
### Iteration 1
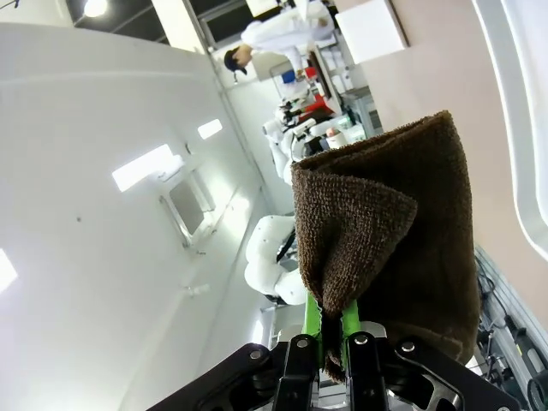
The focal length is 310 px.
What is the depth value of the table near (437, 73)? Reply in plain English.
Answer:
Looks like 39.5 cm.
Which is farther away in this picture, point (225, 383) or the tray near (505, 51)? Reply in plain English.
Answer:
I think the tray near (505, 51).
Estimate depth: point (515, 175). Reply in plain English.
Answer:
24.7 cm, roughly.
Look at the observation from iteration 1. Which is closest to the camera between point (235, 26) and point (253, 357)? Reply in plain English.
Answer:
point (253, 357)

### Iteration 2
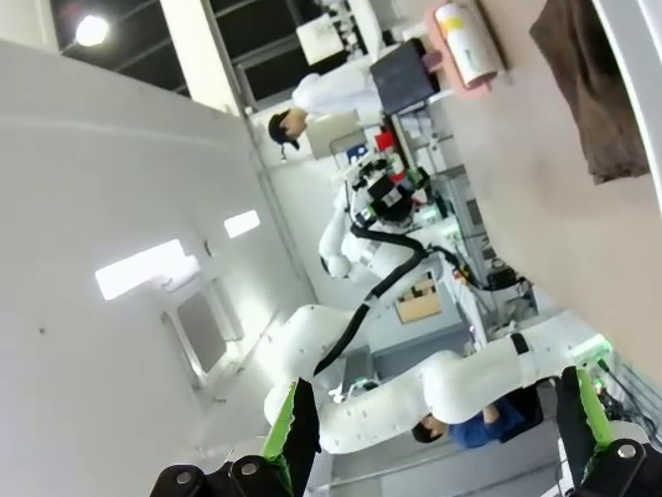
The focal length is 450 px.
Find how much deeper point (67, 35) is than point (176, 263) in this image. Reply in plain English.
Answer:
by 158.6 cm
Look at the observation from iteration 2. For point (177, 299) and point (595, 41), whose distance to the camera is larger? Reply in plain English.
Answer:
Point (177, 299) is the more distant one.
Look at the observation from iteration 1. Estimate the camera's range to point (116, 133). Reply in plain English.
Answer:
227.7 cm, roughly.
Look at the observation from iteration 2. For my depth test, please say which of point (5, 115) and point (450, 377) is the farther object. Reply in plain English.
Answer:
Point (5, 115), it's more distant.
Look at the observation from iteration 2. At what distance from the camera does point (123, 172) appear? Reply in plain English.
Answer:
It's about 264.8 cm away.
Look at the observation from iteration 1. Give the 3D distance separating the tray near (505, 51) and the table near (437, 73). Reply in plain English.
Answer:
roughly 21.0 cm
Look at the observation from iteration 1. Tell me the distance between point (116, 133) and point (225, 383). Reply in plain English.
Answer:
261.4 cm or so.
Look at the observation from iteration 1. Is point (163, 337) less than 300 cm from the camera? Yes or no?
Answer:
yes
